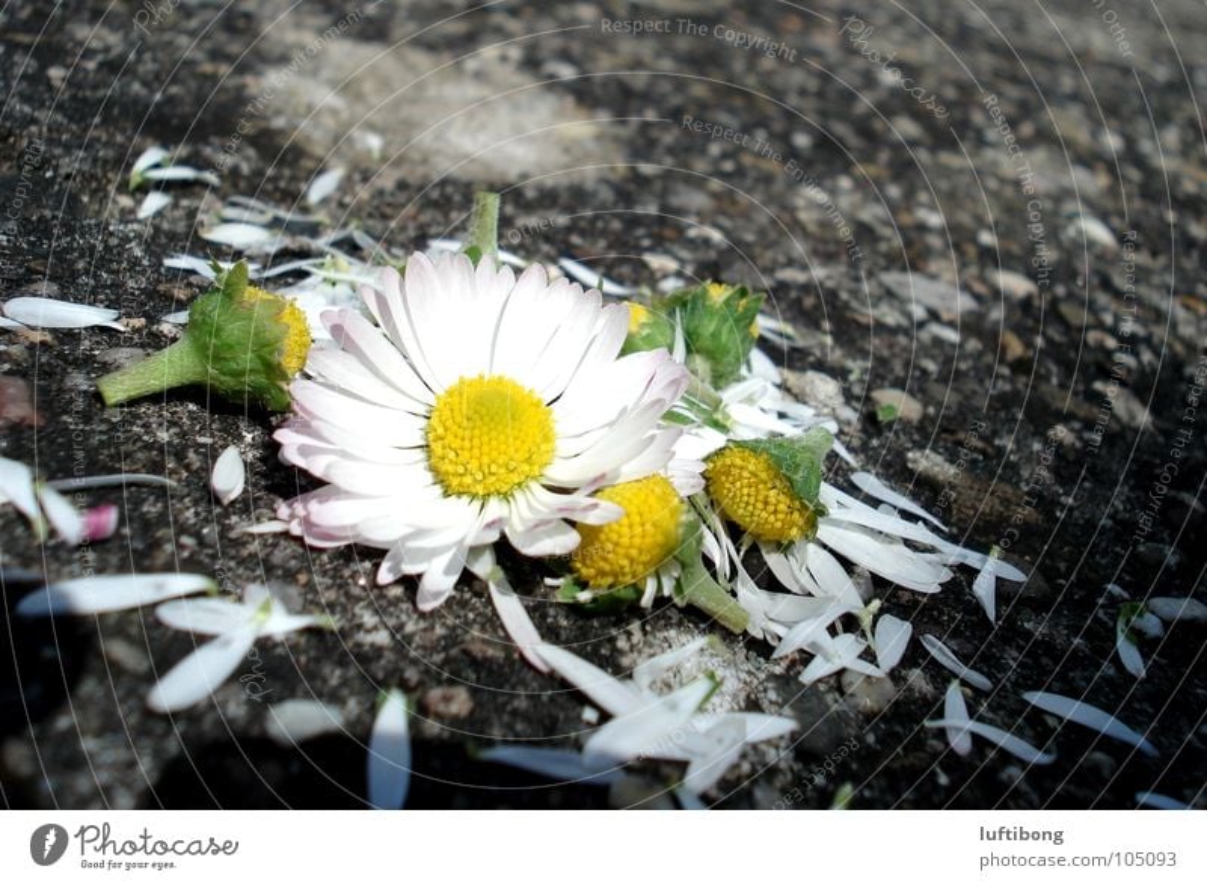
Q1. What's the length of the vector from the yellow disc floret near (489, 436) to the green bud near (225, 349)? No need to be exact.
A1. 0.02 m

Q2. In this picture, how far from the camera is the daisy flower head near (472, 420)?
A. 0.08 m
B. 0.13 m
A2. A

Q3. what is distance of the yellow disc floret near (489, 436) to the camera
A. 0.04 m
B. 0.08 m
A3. B

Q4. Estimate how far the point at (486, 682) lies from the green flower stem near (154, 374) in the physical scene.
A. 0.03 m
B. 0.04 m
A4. A

